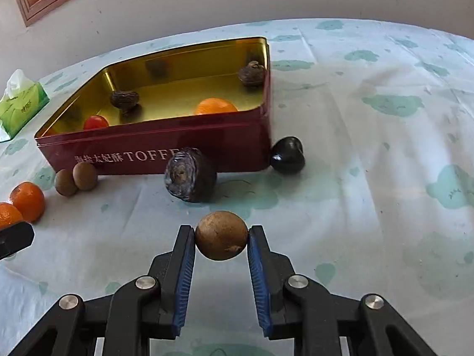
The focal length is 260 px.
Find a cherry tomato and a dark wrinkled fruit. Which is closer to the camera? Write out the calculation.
Cherry tomato: pixel (95, 121), depth ~ 25.6 cm
Dark wrinkled fruit: pixel (191, 175), depth ~ 16.5 cm
Comparison: 16.5 < 25.6
Closer: dark wrinkled fruit
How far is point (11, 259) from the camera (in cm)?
16.9
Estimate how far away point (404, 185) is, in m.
0.15
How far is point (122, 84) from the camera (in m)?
0.35
